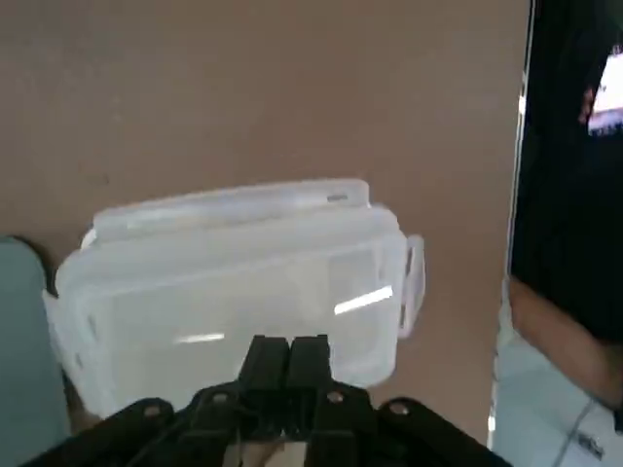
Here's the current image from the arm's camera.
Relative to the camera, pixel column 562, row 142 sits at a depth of 0.655 meters.
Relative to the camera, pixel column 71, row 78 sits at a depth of 0.313 meters.
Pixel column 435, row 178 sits 0.450 meters from the camera.
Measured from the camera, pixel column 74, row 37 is 0.309 meters away.
